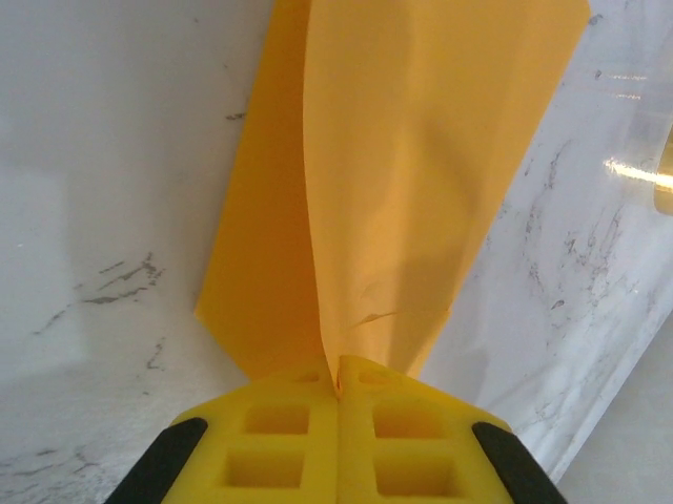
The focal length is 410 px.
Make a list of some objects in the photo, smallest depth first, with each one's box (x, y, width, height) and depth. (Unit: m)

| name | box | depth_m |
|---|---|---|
| yellow object | [197, 0, 392, 379] | 0.097 |
| yellow object | [654, 129, 19, 86] | 0.242 |

